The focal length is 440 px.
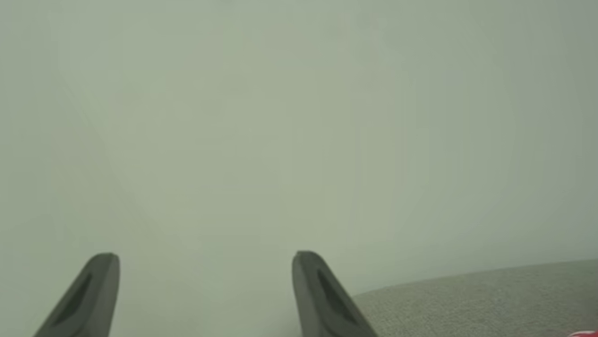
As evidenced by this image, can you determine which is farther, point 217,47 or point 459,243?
point 459,243

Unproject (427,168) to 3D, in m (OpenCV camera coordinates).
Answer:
(0.111, 0.001, 0.413)

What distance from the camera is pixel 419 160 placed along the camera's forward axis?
0.41 m

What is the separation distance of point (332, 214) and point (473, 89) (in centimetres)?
15.6

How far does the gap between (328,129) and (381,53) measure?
0.07m

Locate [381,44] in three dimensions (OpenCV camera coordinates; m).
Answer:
(0.064, -0.098, 0.380)

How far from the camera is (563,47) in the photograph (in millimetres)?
400

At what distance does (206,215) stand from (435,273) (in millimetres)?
230

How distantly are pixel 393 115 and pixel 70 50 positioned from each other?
0.904ft

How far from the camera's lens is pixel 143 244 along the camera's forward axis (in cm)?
39.5

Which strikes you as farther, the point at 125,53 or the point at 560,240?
the point at 560,240

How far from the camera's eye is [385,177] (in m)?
0.41

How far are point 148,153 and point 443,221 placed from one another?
278mm

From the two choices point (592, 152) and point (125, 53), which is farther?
point (592, 152)

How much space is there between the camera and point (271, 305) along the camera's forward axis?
430mm

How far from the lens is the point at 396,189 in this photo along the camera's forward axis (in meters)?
0.41

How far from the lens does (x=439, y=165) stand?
1.359 feet

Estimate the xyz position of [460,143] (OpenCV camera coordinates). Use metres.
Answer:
(0.138, -0.019, 0.411)

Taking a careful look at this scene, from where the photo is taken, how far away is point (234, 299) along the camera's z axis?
1.388 ft

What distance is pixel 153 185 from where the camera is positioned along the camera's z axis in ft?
1.25

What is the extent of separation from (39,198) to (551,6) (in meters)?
0.46
